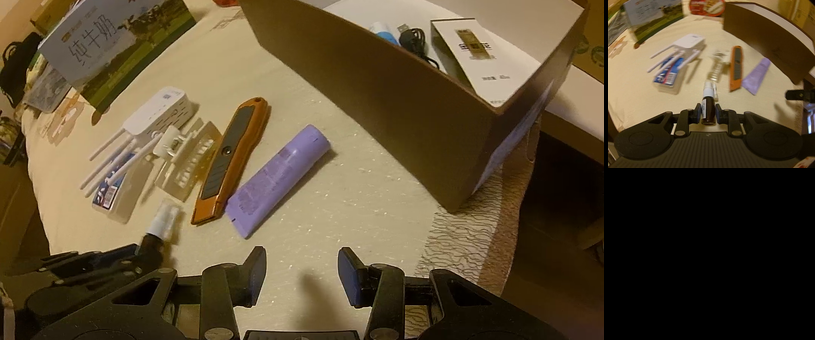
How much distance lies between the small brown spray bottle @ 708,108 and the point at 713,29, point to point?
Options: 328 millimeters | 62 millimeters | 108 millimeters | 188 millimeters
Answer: 328 millimeters
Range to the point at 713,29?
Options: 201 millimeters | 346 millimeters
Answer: 346 millimeters
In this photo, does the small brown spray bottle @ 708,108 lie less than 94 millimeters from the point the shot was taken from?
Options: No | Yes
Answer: No
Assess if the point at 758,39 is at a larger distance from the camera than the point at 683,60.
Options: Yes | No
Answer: Yes
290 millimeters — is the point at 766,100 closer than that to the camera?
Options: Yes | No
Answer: Yes
